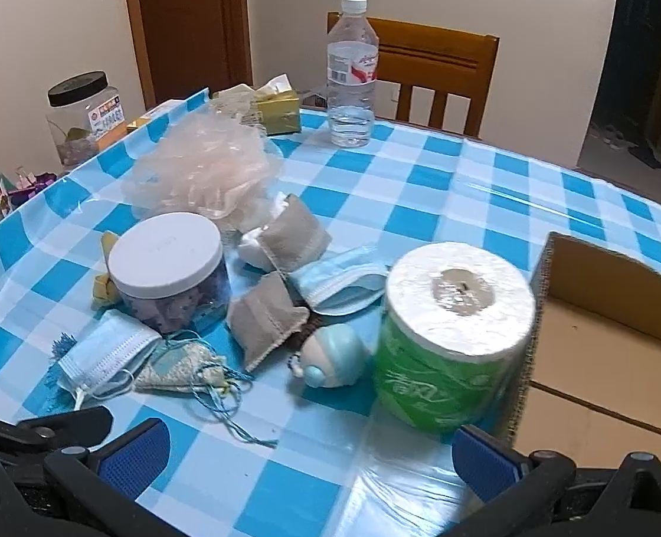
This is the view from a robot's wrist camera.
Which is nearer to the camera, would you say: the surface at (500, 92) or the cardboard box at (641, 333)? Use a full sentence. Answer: In the comparison between the surface at (500, 92) and the cardboard box at (641, 333), the closer to the camera is the cardboard box at (641, 333).
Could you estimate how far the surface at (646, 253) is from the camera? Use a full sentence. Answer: The camera sees the surface at (646, 253) at a depth of 480 mm.
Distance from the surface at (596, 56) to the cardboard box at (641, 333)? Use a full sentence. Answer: Measured in 3D, the distance from the cardboard box at (641, 333) to the surface at (596, 56) is 1876 mm.
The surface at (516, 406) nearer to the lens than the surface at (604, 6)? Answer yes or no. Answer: yes
